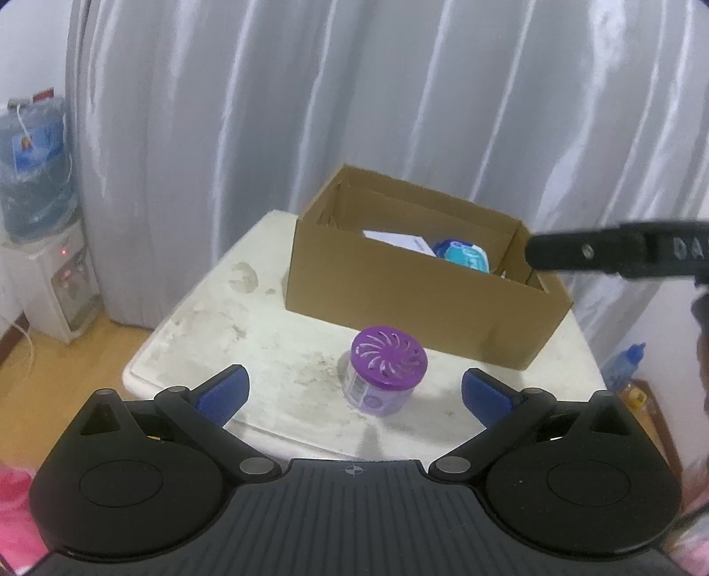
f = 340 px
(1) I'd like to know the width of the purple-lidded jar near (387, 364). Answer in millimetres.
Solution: 57 mm.
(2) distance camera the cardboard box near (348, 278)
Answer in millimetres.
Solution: 309 mm.
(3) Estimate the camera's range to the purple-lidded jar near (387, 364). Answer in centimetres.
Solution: 25.5 cm.
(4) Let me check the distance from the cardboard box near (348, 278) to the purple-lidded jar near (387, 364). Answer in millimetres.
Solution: 92 mm.
